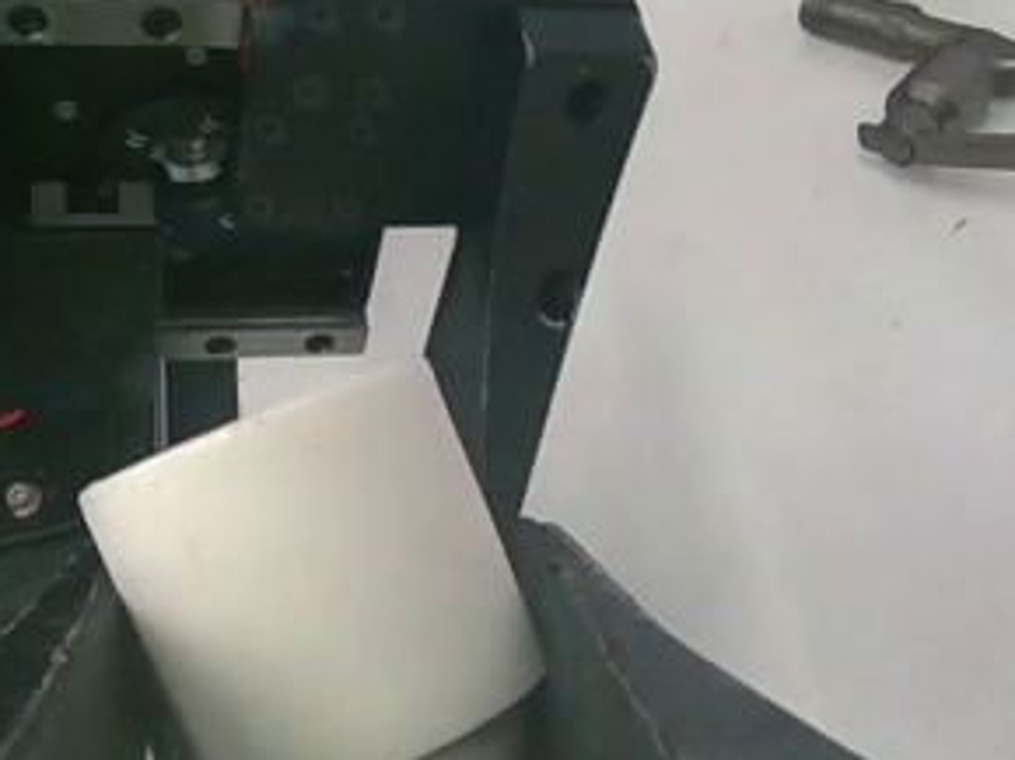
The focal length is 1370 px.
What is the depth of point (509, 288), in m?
0.217
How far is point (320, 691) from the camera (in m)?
0.109
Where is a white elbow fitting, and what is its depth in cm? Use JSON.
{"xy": [306, 558], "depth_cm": 11.1}
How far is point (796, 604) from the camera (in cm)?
42.1
